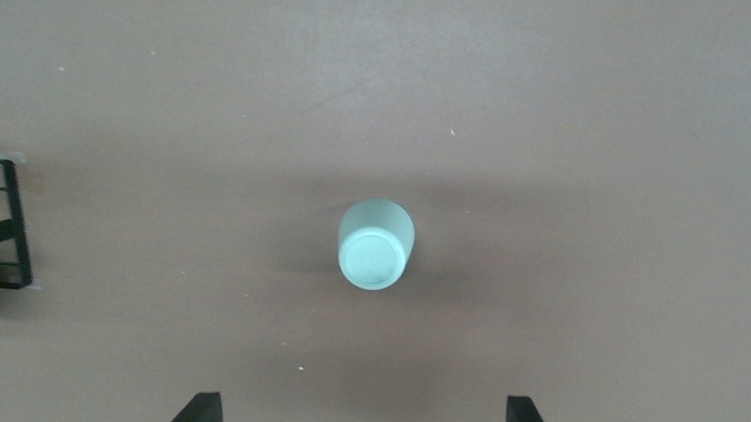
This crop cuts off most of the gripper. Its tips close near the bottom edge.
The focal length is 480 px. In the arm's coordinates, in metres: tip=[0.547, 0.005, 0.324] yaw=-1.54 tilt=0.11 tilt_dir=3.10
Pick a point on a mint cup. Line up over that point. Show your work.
Mint cup: pixel (375, 244)
Going straight down, the gripper lands at: (387, 237)
Error right in the picture ≈ -0.010 m
Error up in the picture ≈ -0.005 m
Picture right, in the arm's axes = (cos(yaw), sin(yaw)) = (cos(-1.54), sin(-1.54)) = (0.031, -1.000)
Picture up, in the arm's axes = (-sin(yaw), cos(yaw)) = (1.000, 0.031)
Move = error right × picture right + error up × picture up = -0.010 × (0.031, -1.000) + (-0.005) × (1.000, 0.031) = (-0.005, 0.010) m
Target = tip + move = (0.547, 0.005) + (-0.005, 0.010) = (0.542, 0.015) m
Distance to move = √((-0.005)² + 0.010²) = 0.011 m
Lined up to begin with (within 0.02 m)? 0.011 < 0.02, so yes
